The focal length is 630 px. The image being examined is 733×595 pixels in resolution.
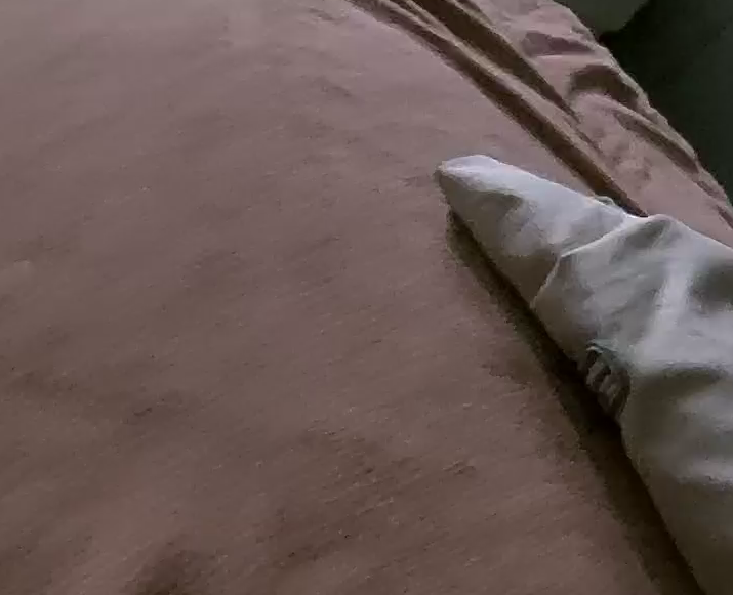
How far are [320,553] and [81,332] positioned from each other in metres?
0.069

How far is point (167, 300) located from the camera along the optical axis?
13.8 cm

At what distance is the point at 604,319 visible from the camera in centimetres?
17.1

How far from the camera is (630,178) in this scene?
11.20 inches

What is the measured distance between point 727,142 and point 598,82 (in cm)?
92.3

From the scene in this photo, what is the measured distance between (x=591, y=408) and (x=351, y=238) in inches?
3.36

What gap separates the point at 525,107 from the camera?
278 millimetres

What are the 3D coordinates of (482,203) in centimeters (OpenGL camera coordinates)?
(3.5, 3.1, -19.6)

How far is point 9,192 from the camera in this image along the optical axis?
5.56 inches

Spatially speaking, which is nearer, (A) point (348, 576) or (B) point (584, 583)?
(A) point (348, 576)

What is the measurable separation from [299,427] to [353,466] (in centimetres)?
1.4

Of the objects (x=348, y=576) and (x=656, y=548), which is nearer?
(x=348, y=576)

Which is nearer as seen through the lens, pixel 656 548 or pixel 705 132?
pixel 656 548

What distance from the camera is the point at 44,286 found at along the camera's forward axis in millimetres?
129

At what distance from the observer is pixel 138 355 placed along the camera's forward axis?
0.127 metres

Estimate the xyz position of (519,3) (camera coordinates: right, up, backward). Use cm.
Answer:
(9.3, 20.5, -38.6)

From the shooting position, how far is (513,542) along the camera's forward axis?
5.24 inches
